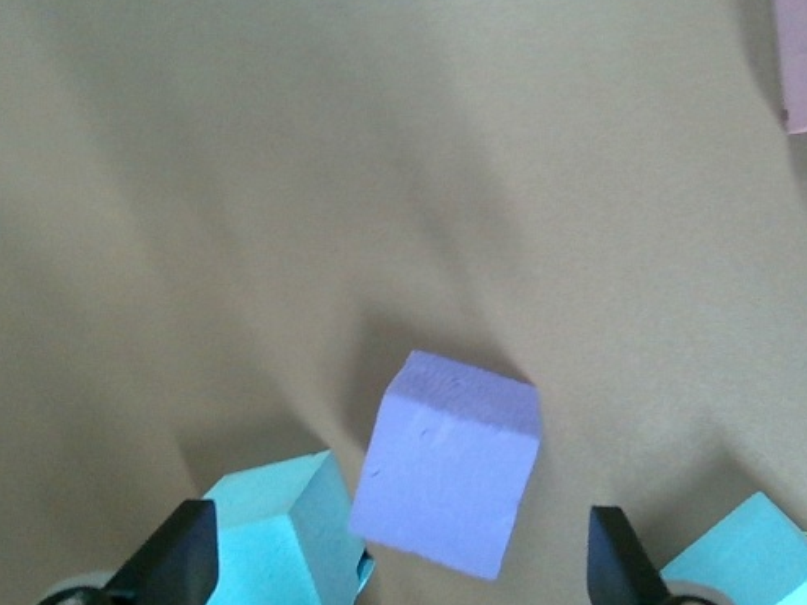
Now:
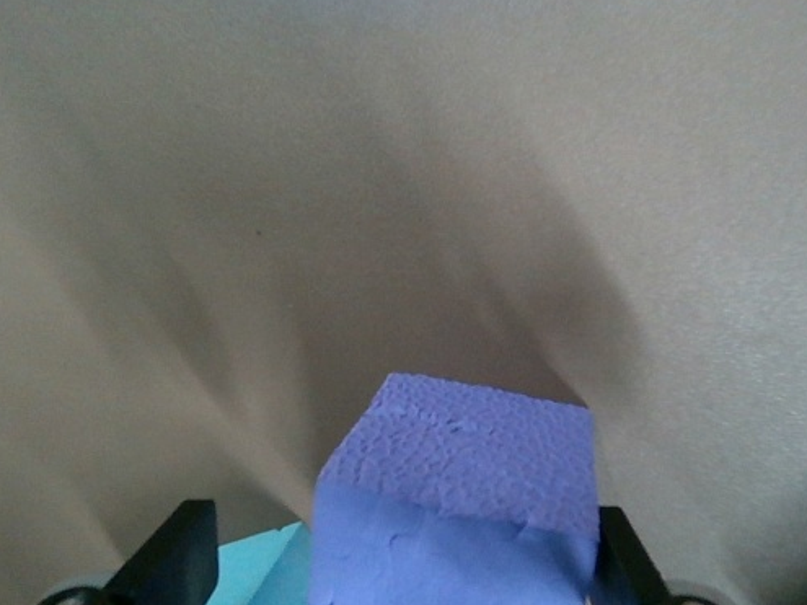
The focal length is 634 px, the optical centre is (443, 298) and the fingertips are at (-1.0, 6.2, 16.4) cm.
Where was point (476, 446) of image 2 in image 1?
[470, 393]
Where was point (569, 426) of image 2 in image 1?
[525, 393]
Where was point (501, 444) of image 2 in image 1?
[485, 395]
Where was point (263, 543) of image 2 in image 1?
[301, 464]
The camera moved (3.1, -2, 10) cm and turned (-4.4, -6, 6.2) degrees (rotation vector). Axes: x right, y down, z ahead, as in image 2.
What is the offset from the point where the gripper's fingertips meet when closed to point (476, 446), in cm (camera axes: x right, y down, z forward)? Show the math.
In image 1: (470, 393)
Lens distortion: small
Corrected for the turn = (470, 393) rotated by (4.4, 6, -6.2) degrees = (544, 337)
Parallax in y = 337 - 446 = -109 px
Pixels from centre = 337 - 298 = 39 px
Depth = (focal length * move down - pixels from centre * move ahead) / parallax = (634 * (-2) - 39 * 10) / (-109) = (-1268 - 390) / (-109) = -1658 / (-109) = 15.2 cm
Right of the camera = (x - centre x) * depth / focal length = (476 - 443) * 15.2 / 634 = 0.8 cm
Down from the camera = (y - centre y) * depth / focal length = (446 - 298) * 15.2 / 634 = 3.5 cm
From the fingertips = (right, down, depth) - fingertips = (0.8, 3.5, 15.2) - (-1.0, 6.2, 16.4) = (1.8, -2.7, -1.2) cm
Between the fingers? no
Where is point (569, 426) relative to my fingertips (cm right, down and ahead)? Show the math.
In image 1: (525, 393)
Lens distortion: small
Corrected for the turn = (525, 393) rotated by (4.4, 6, -6.2) degrees = (600, 332)
Parallax in y = 332 - 426 = -94 px
Pixels from centre = 332 - 298 = 34 px
Depth = (focal length * move down - pixels from centre * move ahead) / parallax = (634 * (-2) - 34 * 10) / (-94) = (-1268 - 340) / (-94) = -1608 / (-94) = 17.1 cm
Right of the camera = (x - centre x) * depth / focal length = (569 - 443) * 17.1 / 634 = 3.4 cm
Down from the camera = (y - centre y) * depth / focal length = (426 - 298) * 17.1 / 634 = 3.5 cm
From the fingertips = (right, down, depth) - fingertips = (3.4, 3.5, 17.1) - (-1.0, 6.2, 16.4) = (4.4, -2.7, 0.7) cm
Between the fingers? no
